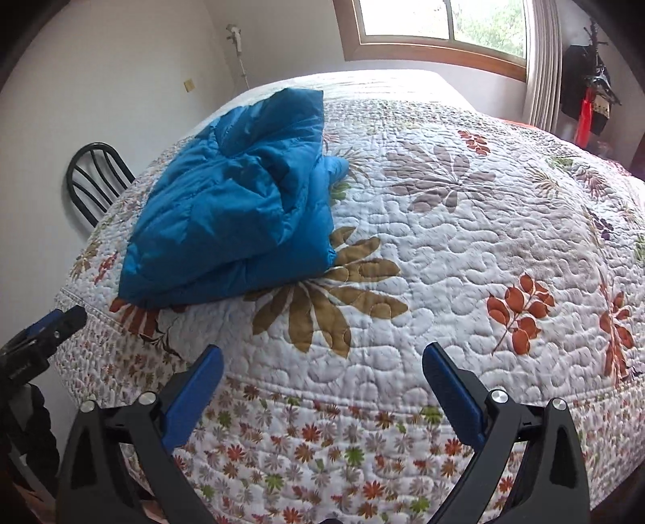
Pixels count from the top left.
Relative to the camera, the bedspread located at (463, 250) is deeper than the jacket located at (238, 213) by 3.9 centimeters.
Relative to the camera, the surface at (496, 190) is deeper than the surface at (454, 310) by 6.4 centimeters.
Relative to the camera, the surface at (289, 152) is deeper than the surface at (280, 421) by 3.3 centimeters.
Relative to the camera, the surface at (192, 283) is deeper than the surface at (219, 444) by 6.1 centimeters.
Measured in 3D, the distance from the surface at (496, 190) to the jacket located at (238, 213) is 28.4 centimeters.
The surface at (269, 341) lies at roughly 18.4 centimeters from the camera.
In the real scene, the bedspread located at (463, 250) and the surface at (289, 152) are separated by 17.2 centimeters, point to point.
